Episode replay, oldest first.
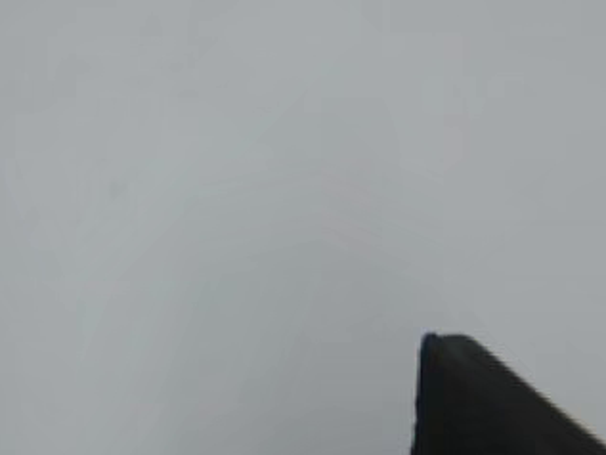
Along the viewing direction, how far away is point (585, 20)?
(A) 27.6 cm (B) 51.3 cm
B
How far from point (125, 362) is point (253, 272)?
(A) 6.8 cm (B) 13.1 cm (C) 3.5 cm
A
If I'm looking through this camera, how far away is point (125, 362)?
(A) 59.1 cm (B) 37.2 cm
B
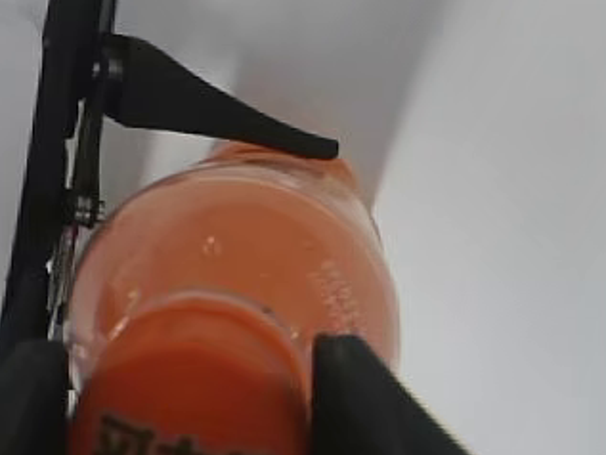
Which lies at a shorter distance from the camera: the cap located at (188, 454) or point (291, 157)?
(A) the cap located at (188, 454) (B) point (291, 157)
A
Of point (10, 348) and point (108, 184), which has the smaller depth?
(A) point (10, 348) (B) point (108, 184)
A
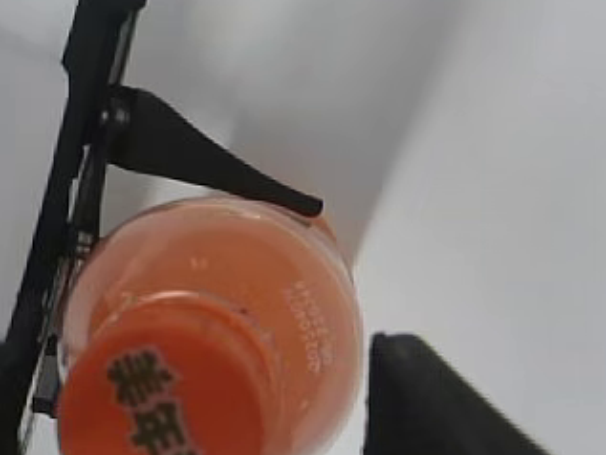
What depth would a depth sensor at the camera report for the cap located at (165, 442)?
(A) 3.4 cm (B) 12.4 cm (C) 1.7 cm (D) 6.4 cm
B
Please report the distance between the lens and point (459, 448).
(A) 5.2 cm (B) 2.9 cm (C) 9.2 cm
C
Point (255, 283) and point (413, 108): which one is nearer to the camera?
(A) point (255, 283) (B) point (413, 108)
A
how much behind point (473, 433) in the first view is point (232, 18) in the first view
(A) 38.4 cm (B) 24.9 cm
A
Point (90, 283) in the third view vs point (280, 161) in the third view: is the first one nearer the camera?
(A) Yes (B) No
A
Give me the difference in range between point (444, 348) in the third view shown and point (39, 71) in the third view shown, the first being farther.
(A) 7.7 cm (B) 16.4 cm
B
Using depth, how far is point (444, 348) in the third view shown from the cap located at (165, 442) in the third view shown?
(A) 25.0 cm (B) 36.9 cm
A
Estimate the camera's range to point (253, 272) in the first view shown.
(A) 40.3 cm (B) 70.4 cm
A
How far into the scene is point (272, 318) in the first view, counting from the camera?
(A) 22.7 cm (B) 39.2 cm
B
